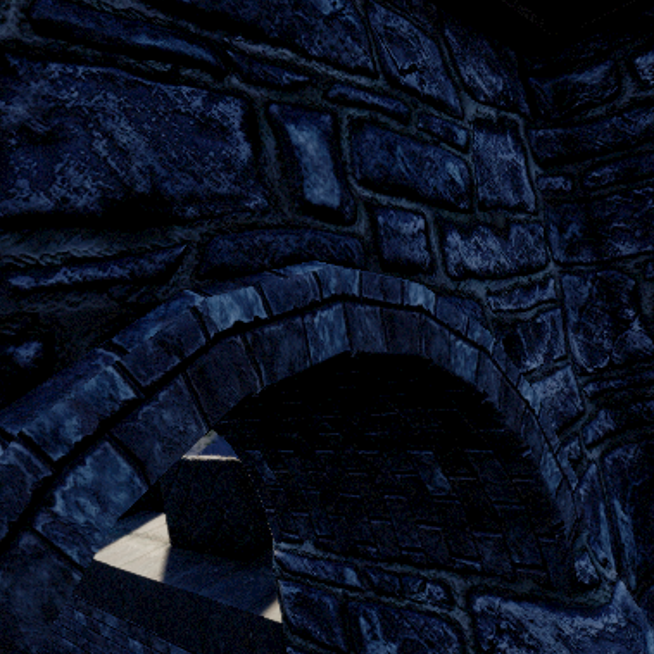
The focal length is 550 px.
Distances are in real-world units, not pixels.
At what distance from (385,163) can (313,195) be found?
55 cm

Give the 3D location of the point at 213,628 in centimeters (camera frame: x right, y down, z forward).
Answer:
(-100, 254, 488)

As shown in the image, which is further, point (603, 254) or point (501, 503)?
point (603, 254)

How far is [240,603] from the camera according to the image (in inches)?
185

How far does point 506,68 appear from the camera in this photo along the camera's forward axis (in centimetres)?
362

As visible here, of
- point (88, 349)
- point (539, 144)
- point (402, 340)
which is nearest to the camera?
point (88, 349)

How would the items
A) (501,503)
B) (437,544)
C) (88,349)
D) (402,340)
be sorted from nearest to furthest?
(88,349) → (402,340) → (501,503) → (437,544)

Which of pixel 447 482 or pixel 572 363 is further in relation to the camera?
pixel 572 363

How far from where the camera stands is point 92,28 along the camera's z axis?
135 cm

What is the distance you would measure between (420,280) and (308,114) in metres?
0.84

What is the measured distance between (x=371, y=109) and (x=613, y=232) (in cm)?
237

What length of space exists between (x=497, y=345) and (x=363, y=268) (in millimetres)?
863

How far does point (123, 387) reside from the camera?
47.1 inches

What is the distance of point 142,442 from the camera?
3.98 ft

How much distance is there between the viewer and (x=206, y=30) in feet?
5.44

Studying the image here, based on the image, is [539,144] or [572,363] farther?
[539,144]

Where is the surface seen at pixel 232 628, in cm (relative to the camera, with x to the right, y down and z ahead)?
(-80, 244, 471)

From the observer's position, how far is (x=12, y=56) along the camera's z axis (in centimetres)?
118

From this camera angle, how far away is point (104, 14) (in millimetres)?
1382

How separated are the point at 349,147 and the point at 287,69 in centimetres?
39

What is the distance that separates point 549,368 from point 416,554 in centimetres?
131

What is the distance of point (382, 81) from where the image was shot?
2414 millimetres

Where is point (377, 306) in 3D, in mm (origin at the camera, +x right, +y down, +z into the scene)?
(166, -82, 1954)
